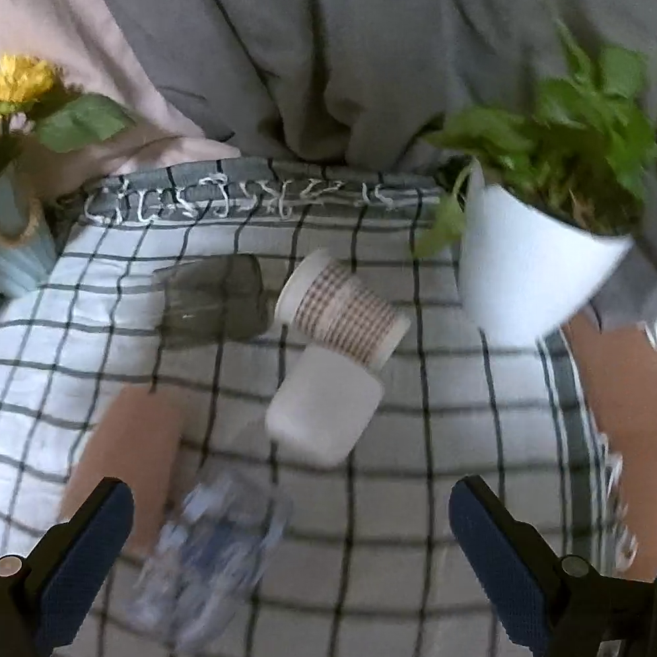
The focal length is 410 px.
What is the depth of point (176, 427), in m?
0.287
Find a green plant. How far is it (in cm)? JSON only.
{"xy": [582, 138], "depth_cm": 19.1}
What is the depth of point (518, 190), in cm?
22.2
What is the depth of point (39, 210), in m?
0.365
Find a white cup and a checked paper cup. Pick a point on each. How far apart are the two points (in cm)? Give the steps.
White cup: pixel (323, 404), depth ~ 26.5 cm
Checked paper cup: pixel (345, 308), depth ~ 30.1 cm
Offset across the image ~ 7.1 cm
Depth offset = 30.1 - 26.5 = 3.6 cm
Straight-line distance = sqrt(offset across the image**2 + depth offset**2) = sqrt(7.1**2 + 3.6**2) = 8.0 cm
